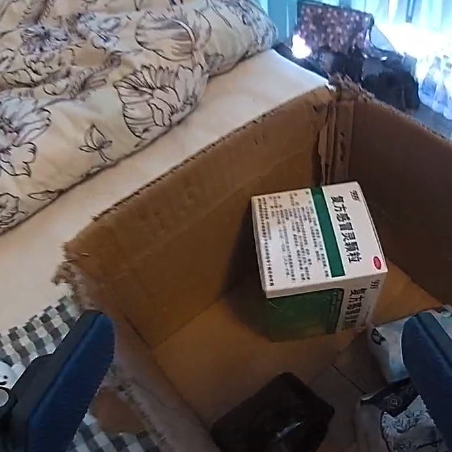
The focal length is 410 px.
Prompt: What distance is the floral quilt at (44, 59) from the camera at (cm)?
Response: 45.0 cm

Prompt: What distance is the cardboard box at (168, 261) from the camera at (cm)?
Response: 25.9 cm

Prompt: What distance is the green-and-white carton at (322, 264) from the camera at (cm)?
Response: 24.3 cm

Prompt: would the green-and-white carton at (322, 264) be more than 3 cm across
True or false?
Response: True

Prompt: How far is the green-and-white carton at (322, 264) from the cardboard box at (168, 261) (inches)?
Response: 3.9 in

